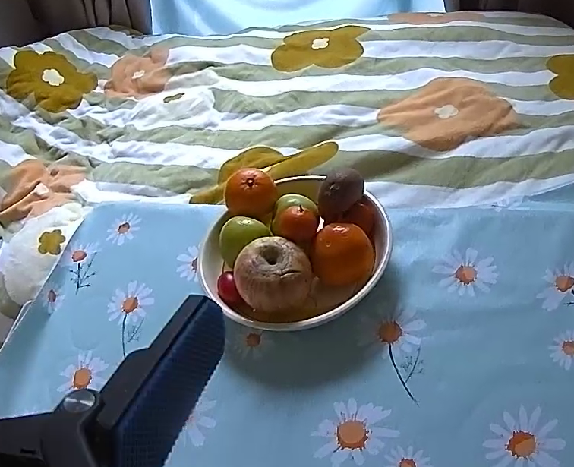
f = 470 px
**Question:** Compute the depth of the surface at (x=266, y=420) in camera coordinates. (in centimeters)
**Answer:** approximately 38.3 cm

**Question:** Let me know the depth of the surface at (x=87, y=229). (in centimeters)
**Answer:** approximately 61.2 cm

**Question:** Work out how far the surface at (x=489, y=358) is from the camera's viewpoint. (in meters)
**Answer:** approximately 0.365 m

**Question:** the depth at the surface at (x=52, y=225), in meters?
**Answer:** approximately 0.921 m

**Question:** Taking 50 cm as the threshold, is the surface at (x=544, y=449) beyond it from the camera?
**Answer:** no

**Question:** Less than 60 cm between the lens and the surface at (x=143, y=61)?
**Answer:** no

